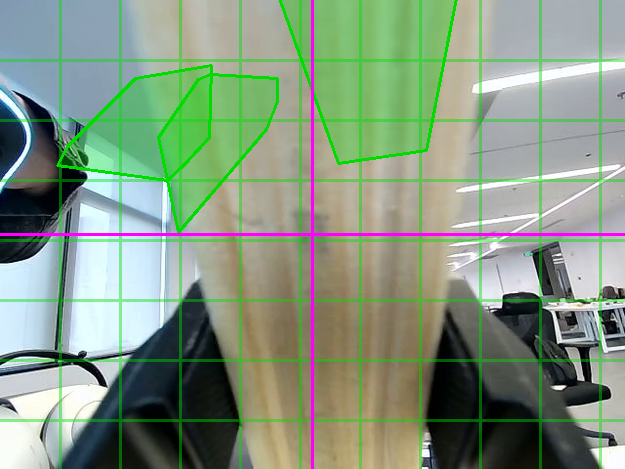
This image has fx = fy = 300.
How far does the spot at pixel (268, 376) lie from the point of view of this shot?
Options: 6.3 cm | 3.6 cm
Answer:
6.3 cm
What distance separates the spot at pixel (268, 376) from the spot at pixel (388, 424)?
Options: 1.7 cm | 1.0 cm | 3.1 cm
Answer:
3.1 cm
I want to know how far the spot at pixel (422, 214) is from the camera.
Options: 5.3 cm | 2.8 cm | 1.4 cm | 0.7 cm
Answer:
5.3 cm
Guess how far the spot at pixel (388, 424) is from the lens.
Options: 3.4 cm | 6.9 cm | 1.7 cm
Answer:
6.9 cm
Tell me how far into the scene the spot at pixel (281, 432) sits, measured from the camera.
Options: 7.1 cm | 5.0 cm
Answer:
7.1 cm
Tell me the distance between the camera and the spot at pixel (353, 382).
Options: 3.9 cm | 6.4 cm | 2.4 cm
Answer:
6.4 cm
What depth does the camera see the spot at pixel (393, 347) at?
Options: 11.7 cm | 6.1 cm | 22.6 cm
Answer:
6.1 cm
